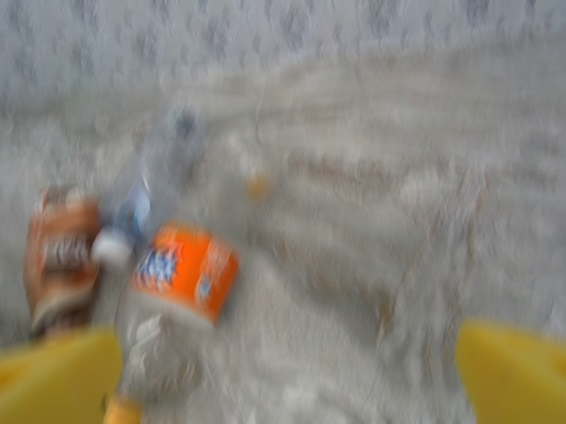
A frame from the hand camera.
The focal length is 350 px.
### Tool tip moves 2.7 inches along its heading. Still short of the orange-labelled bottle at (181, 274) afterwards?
yes

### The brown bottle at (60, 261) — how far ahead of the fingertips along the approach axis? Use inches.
6.8

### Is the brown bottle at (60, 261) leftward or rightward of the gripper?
left

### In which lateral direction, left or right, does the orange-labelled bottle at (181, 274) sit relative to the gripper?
left

